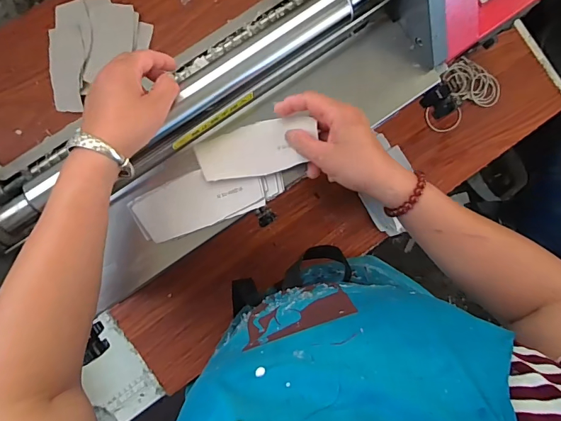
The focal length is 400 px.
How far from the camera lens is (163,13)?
2.085 ft

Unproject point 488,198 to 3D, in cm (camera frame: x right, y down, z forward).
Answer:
(70.4, -4.0, 136.5)

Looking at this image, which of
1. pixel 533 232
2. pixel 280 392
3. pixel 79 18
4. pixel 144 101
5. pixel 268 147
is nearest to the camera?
pixel 280 392

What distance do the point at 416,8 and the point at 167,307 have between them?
20.95 inches

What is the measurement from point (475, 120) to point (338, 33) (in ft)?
1.140

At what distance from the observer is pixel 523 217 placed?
1303 mm

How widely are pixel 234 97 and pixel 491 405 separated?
0.350 m

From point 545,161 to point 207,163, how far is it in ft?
3.479

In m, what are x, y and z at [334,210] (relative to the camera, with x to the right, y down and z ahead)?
(0.088, 0.001, 0.653)

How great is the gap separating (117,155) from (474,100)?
0.577m

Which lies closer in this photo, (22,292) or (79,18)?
(22,292)

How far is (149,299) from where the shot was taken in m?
0.635

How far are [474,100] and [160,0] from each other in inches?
20.96

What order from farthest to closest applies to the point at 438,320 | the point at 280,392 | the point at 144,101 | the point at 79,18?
the point at 79,18
the point at 144,101
the point at 438,320
the point at 280,392

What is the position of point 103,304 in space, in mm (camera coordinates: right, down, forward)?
(-198, 105, 451)

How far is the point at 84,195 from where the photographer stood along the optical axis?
321 millimetres

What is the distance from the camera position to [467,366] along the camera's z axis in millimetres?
256

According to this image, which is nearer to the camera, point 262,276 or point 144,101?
point 144,101

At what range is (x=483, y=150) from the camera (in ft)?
2.187

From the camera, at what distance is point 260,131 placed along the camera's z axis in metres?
0.431

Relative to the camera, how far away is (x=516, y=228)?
1.350 meters

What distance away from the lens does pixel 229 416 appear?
25.0cm

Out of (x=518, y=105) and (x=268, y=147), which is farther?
(x=518, y=105)
